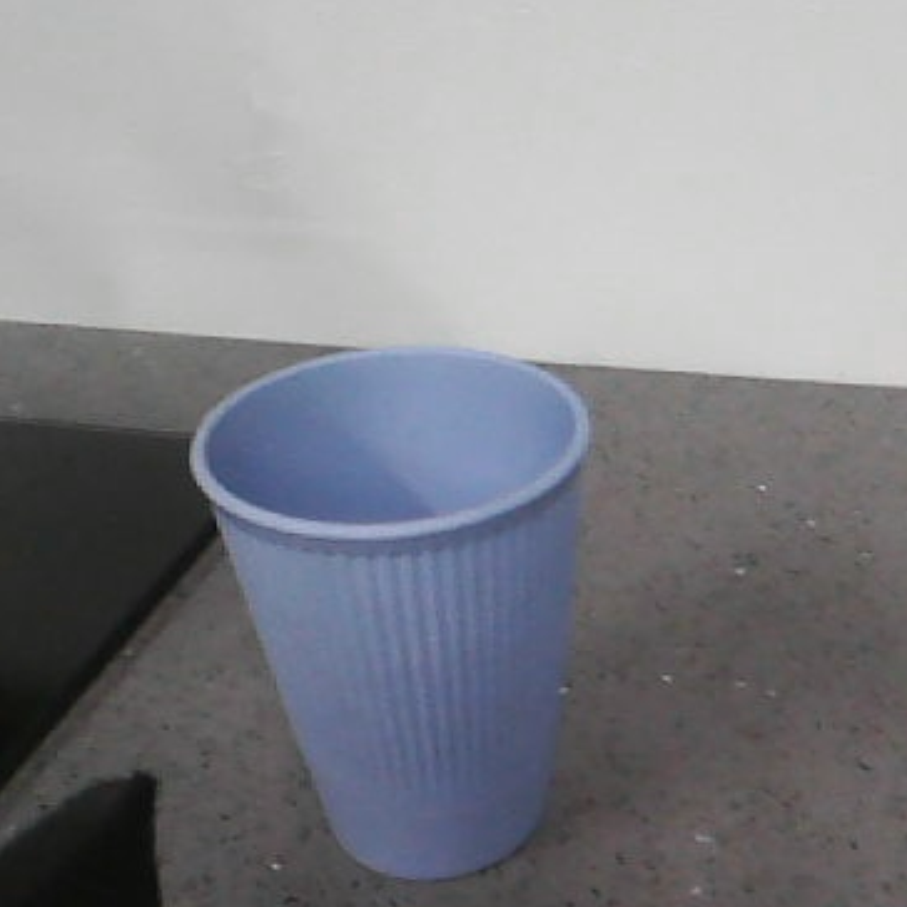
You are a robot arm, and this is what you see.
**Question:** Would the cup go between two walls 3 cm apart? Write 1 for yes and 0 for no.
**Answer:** 0

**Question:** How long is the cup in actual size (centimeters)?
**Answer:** ~12.1 cm

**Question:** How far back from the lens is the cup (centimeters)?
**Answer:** ~29.5 cm

